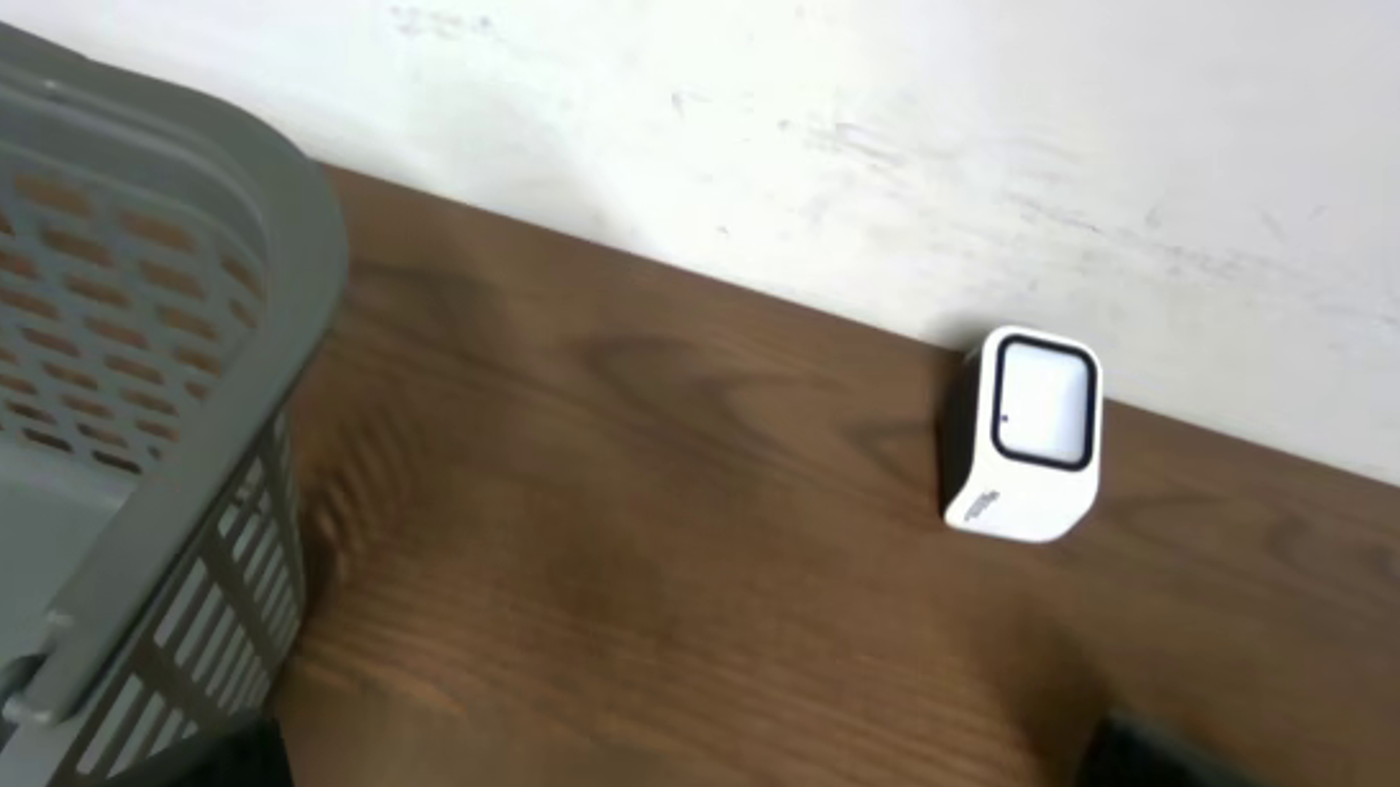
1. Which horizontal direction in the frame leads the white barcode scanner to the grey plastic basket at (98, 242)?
Left.
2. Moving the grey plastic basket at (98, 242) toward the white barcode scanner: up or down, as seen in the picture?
Down.
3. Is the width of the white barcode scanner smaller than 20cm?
Yes.
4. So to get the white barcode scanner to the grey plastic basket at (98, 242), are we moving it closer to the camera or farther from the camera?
Closer.
